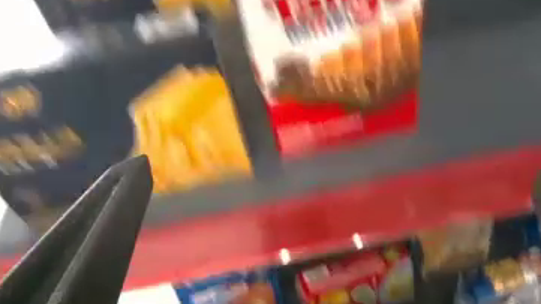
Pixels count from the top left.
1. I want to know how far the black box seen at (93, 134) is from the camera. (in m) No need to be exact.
approx. 0.28 m
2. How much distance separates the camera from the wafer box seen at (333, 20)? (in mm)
approx. 266 mm
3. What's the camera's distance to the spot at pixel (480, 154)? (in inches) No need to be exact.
approx. 11 in
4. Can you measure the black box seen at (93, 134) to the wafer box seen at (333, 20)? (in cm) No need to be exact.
approx. 15 cm
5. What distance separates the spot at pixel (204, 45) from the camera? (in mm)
approx. 260 mm
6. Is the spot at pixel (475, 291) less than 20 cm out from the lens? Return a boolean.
false
